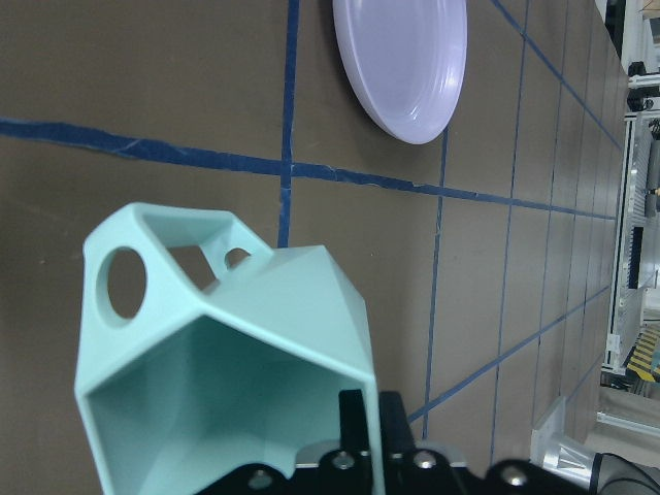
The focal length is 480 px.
1. Guess how far the spot at [504, 34] is from the lens.
The spot at [504, 34] sits about 0.623 meters away.
2. I need the actual distance from the spot at [504, 34] to the spot at [439, 289], not the on-screen one.
My estimate is 0.354 meters.
3. Estimate the camera's range to the spot at [453, 53].
About 0.460 meters.
4. Give the depth of the spot at [446, 288] relative to the camera.
About 0.546 meters.
5. If I'm looking through this camera, how far away is the spot at [69, 79]?
Depth: 0.202 meters.
